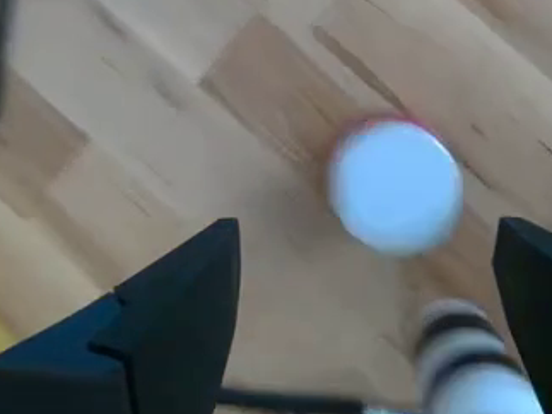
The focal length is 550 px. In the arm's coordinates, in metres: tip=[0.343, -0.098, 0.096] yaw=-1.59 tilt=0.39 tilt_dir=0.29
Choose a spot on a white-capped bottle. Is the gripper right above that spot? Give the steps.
White-capped bottle: at (395, 185)
Spot straight below the gripper: (378, 231)
Error right in the image ≈ 0.003 m
Error up in the image ≈ 0.010 m
Image right, in the arm's axes = (cos(yaw), sin(yaw)) = (cos(-1.59), sin(-1.59)) = (-0.019, -1.000)
Image up, in the arm's axes = (-sin(yaw), cos(yaw)) = (1.000, -0.019)
Move = error right · image right + error up · image up = 0.003 · (-0.019, -1.000) + 0.010 · (1.000, -0.019) = (0.010, -0.003) m
New position = tip + move = (0.343, -0.098) + (0.010, -0.003) = (0.353, -0.101) m
Length of the move = √(0.010² + (-0.003)²) = 0.010 m
Lined up (within 0.02 m)? 0.010 < 0.02, so yes
